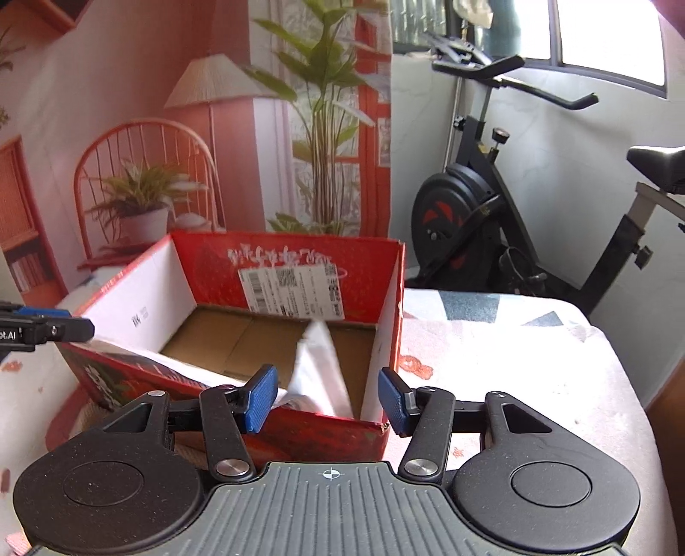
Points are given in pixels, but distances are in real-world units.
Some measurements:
Q: Next, the distance between point (129, 340) and point (402, 141).
A: Roughly 121.4 cm
Q: Next, the distance between point (480, 303) and point (171, 226).
A: Roughly 76.7 cm
Q: Next, the distance between point (484, 56) and point (69, 434).
A: Roughly 138.4 cm
Q: Hey, which is nearer the camera, point (246, 205) or point (69, 434)?
A: Point (69, 434)
Q: Depth estimate for point (402, 141), please.
A: Roughly 116.5 cm
Q: What's the distance from my viewpoint to point (129, 340)?
A: Roughly 32.3 cm
